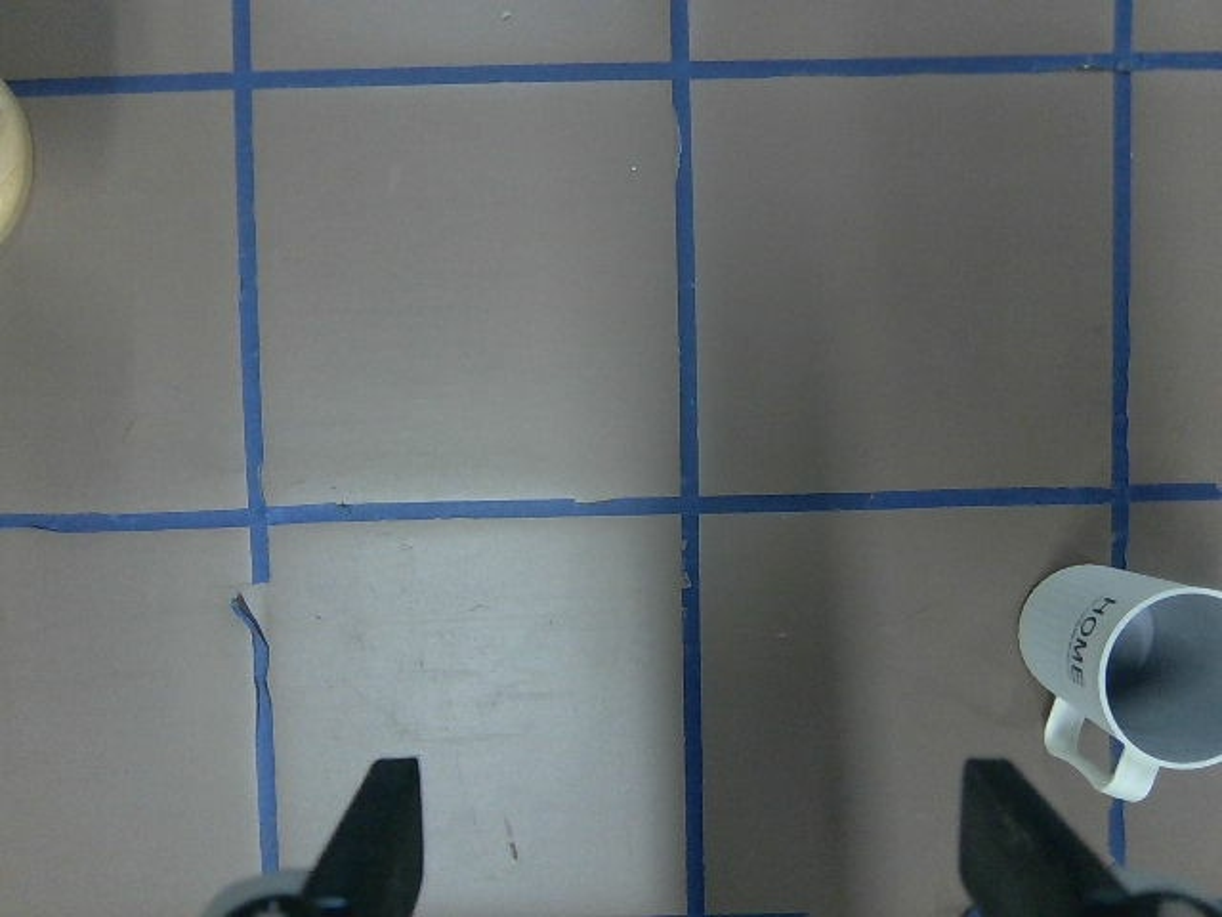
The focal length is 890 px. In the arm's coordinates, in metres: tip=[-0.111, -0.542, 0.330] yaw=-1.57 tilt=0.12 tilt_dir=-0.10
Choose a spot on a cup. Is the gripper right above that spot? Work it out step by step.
Cup: at (1159, 682)
Where the gripper would land: (637, 570)
Offset right in the image: about 0.273 m
Offset up in the image: about -0.063 m
Image right, in the arm's axes = (cos(yaw), sin(yaw)) = (cos(-1.57), sin(-1.57)) = (0.001, -1.000)
Image up, in the arm's axes = (-sin(yaw), cos(yaw)) = (1.000, 0.001)
Move = offset right * image right + offset up * image up = 0.273 * (0.001, -1.000) + (-0.063) * (1.000, 0.001) = (-0.063, -0.273) m
Goal = tip + move = (-0.111, -0.542) + (-0.063, -0.273) = (-0.174, -0.815) m
Length of the move = sqrt((-0.063)^2 + (-0.273)^2) = 0.280 m
Lined up (within 0.02 m)? 0.280 >= 0.02, so no
